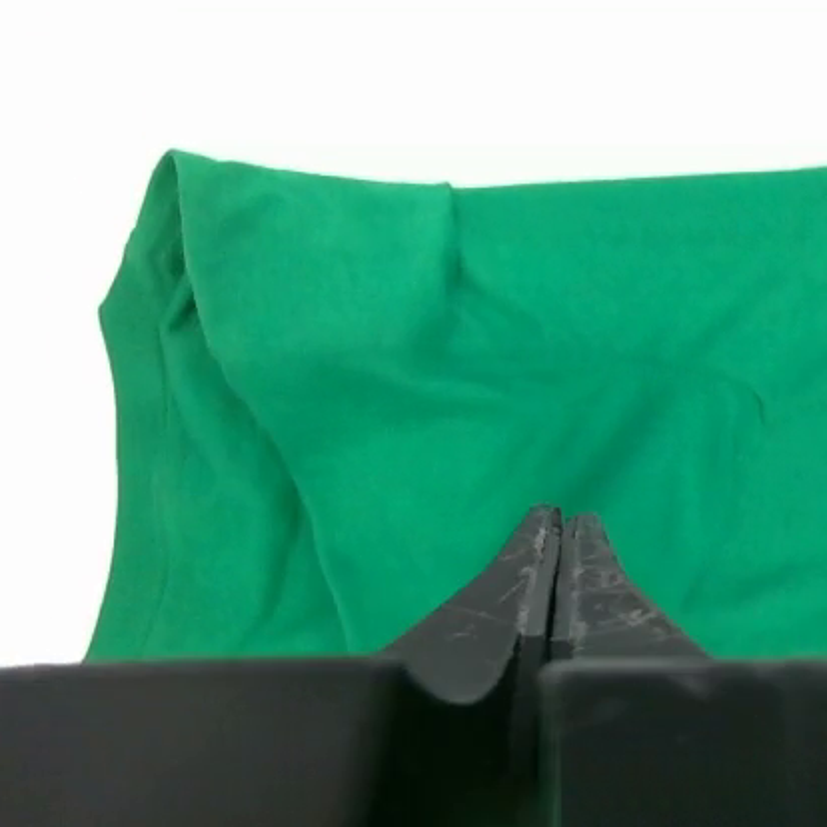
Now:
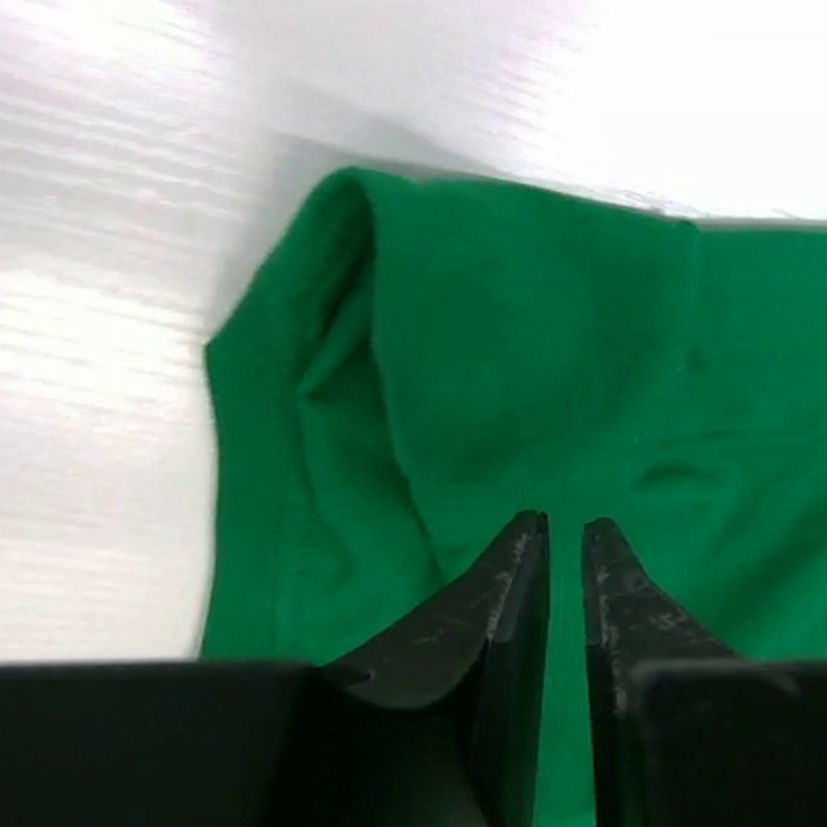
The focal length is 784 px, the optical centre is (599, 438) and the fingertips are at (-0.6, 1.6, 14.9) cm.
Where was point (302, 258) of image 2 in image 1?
[150, 222]
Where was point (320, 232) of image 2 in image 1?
[161, 202]
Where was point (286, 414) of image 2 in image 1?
[154, 349]
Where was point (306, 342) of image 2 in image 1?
[164, 288]
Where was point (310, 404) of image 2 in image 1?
[170, 338]
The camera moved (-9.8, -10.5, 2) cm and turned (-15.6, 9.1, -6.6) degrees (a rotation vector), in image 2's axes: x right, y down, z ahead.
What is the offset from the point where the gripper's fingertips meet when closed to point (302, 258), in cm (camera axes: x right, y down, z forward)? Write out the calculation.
Same point in image 1: (150, 222)
Lens distortion: small
With the camera's turn undone = (150, 222) rotated by (15.6, -9.1, 6.6) degrees = (-68, -156)
Shift in y = -156 − 258 = -414 px
Pixels from centre = -156 − 438 = -594 px
Depth = (focal length × move down − pixels from centre × move ahead) ÷ shift = (784 × (-10.5) − (-594) × 2) ÷ (-414) = (-8232 − (-1188)) ÷ (-414) = -7044 ÷ (-414) = 17.0 cm
Right of the camera = (x − centre x) × depth ÷ focal length = (302 − 599) × 17.0 ÷ 784 = -6.4 cm
Down from the camera = (y − centre y) × depth ÷ focal length = (258 − 438) × 17.0 ÷ 784 = -3.9 cm
Offset = (right, down, depth) − fingertips = (-6.4, -3.9, 17.0) − (-0.6, 1.6, 14.9) = (-5.8, -5.5, 2.1) cm
If I closed now, would that point be between the fingertips? no
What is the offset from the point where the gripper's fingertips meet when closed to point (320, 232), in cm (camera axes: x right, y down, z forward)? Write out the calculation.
Same point in image 1: (161, 202)
Lens distortion: small
With the camera's turn undone = (161, 202) rotated by (15.6, -9.1, 6.6) degrees = (-54, -183)
Shift in y = -183 − 232 = -415 px
Pixels from centre = -183 − 438 = -621 px
Depth = (focal length × move down − pixels from centre × move ahead) ÷ shift = (784 × (-10.5) − (-621) × 2) ÷ (-415) = (-8232 − (-1242)) ÷ (-415) = -6990 ÷ (-415) = 16.8 cm
Right of the camera = (x − centre x) × depth ÷ focal length = (320 − 599) × 16.8 ÷ 784 = -6.0 cm
Down from the camera = (y − centre y) × depth ÷ focal length = (232 − 438) × 16.8 ÷ 784 = -4.4 cm
Offset = (right, down, depth) − fingertips = (-6.0, -4.4, 16.8) − (-0.6, 1.6, 14.9) = (-5.4, -6.0, 1.9) cm
If I closed now, would that point be between the fingertips? no
